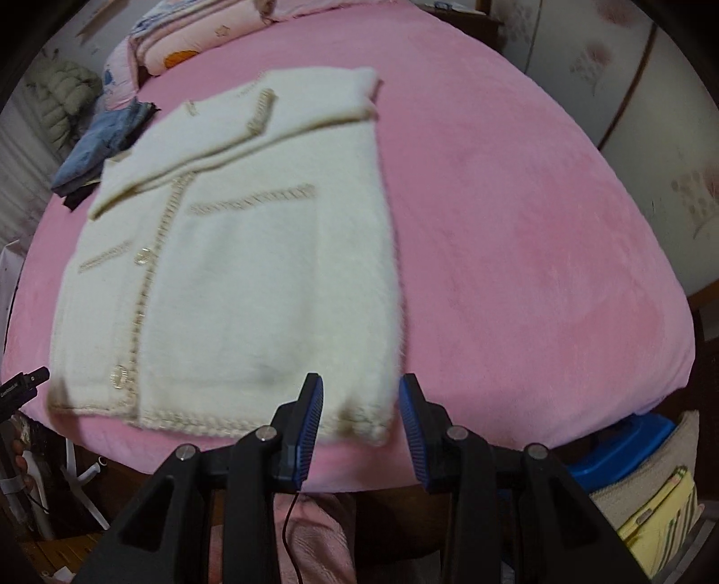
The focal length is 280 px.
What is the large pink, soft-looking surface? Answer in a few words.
A bed with a pink cover
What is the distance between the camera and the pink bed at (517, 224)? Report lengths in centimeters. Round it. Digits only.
21
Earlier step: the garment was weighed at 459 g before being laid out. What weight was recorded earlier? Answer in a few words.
459 g
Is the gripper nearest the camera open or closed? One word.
Open
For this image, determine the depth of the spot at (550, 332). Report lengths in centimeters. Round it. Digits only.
17
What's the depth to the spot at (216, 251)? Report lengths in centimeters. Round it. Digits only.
21
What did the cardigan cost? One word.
Unknown
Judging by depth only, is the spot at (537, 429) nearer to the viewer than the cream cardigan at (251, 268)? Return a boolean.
true
